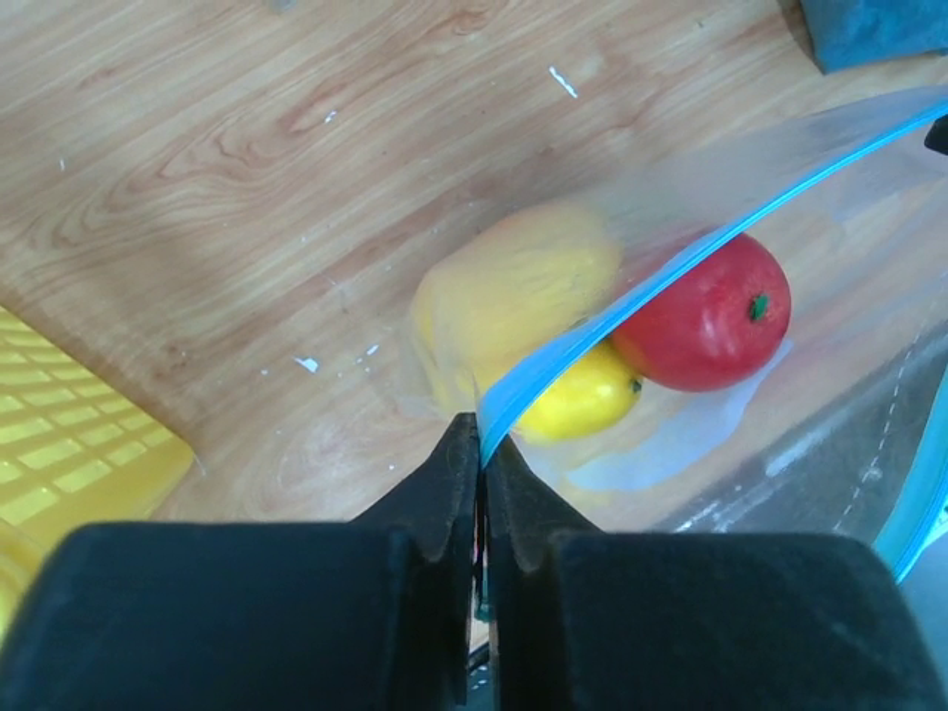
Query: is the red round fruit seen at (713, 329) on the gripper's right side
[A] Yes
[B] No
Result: A
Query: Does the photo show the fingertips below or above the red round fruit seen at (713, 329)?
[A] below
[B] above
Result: A
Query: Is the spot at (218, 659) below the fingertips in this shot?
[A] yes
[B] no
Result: A
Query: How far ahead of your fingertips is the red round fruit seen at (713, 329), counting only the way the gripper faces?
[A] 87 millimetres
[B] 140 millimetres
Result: A
